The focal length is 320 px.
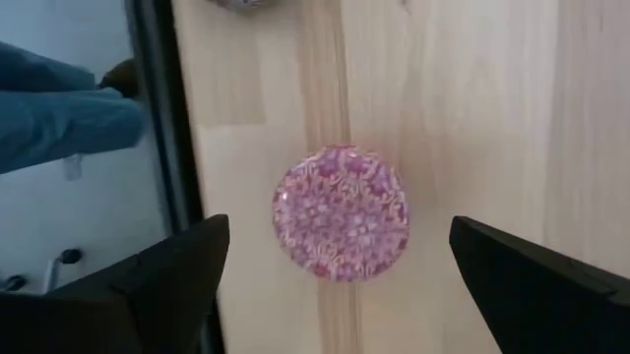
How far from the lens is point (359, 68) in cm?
16.0

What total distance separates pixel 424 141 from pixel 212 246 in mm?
115

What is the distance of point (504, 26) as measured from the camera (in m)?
0.142

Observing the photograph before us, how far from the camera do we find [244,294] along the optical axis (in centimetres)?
20.3

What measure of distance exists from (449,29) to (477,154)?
0.199ft

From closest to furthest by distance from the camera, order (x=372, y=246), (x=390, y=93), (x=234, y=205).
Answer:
(x=372, y=246)
(x=390, y=93)
(x=234, y=205)

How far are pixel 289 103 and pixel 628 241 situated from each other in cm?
17.6

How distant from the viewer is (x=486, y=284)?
0.290 ft

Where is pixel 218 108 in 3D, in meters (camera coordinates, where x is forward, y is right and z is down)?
(0.182, -0.054, -0.038)

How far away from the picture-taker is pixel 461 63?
5.87 inches

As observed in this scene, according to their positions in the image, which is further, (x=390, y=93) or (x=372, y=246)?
(x=390, y=93)

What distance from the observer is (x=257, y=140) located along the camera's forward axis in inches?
7.14

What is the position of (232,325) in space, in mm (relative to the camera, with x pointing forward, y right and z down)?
(211, -53, 100)

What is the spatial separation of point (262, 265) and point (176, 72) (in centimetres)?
12.5

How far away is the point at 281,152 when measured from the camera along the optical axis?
0.180 meters

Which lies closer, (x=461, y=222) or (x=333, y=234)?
(x=461, y=222)

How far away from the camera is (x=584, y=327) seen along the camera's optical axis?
6.1 cm

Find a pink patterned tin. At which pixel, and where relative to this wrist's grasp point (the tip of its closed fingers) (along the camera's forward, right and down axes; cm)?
[341, 212], offset (2.9, 0.1, -0.2)
